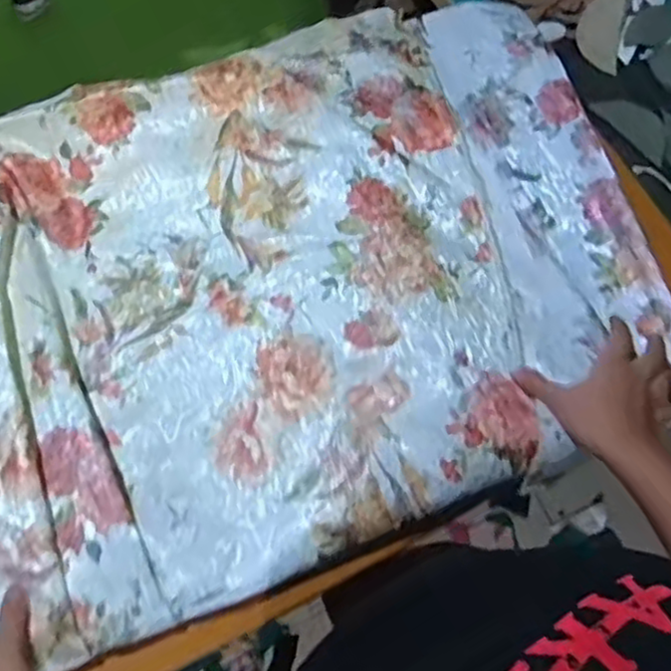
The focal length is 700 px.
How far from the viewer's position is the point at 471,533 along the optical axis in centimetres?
131.4

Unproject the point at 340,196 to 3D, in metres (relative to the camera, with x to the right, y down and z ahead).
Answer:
(0.005, -0.127, 0.625)

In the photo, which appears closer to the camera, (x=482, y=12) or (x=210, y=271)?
(x=210, y=271)

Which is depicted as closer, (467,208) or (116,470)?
(116,470)

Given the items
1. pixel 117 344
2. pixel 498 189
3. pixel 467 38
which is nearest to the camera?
pixel 117 344

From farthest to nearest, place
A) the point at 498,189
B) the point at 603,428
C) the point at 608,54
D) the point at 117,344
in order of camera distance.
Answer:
the point at 608,54
the point at 498,189
the point at 117,344
the point at 603,428

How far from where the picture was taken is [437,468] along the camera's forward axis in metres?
0.574

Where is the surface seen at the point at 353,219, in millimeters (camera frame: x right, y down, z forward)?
(16, -105, 619)

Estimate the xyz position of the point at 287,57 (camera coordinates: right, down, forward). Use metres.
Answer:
(-0.048, -0.280, 0.671)

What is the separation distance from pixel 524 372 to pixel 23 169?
505mm

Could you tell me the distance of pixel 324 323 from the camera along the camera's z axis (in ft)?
1.985

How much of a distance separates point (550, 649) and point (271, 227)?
1.453 feet

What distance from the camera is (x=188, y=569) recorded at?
1.818ft

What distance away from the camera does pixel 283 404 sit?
23.61 inches

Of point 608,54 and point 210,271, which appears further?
point 608,54

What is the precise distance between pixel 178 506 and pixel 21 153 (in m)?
0.368

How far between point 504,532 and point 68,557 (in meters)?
0.927

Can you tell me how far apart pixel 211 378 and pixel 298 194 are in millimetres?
185

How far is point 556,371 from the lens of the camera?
63.6 cm

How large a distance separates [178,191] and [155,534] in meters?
0.308

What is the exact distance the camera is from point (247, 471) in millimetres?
589

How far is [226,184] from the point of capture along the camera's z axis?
25.64 inches

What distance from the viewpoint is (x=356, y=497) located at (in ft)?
1.854
